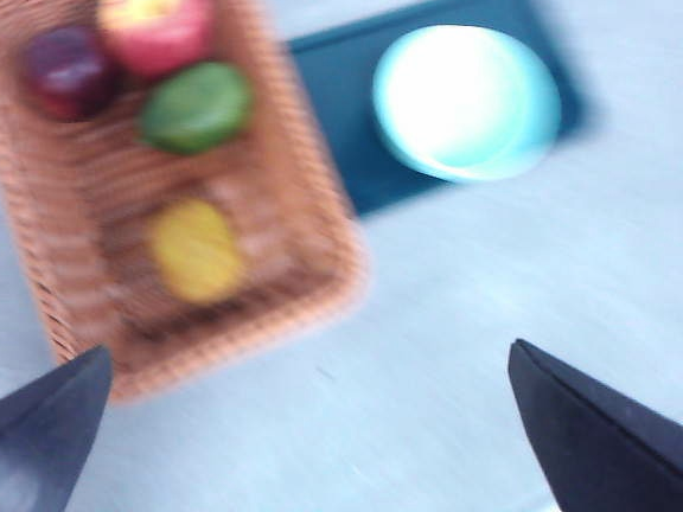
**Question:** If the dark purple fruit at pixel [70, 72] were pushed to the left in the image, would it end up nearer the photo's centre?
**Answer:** No.

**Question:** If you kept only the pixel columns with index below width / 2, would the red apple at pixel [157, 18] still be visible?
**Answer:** Yes.

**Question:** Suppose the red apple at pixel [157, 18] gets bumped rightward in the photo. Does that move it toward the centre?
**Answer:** Yes.

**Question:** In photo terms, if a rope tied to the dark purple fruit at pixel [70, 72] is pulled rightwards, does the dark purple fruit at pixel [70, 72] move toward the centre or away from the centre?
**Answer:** Toward the centre.

